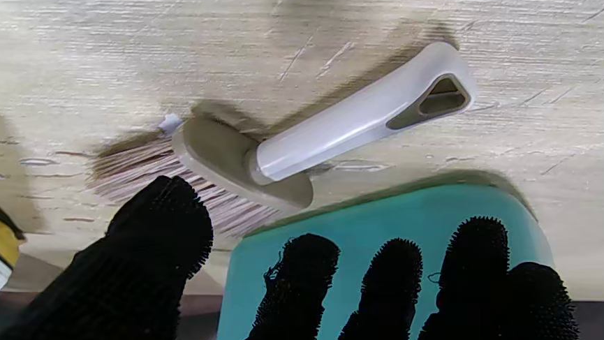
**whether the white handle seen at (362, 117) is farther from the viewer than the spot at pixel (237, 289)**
No.

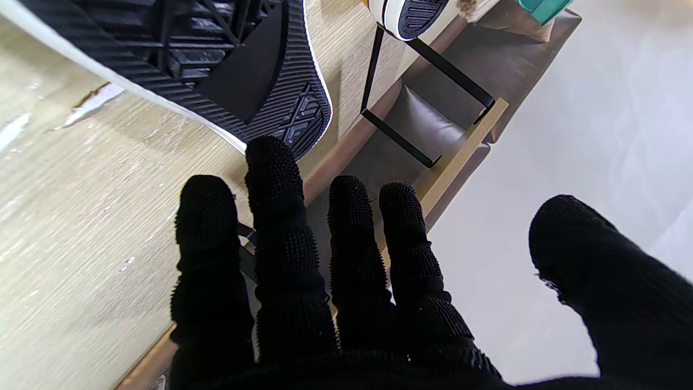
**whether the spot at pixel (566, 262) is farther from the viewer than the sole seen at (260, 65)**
No.

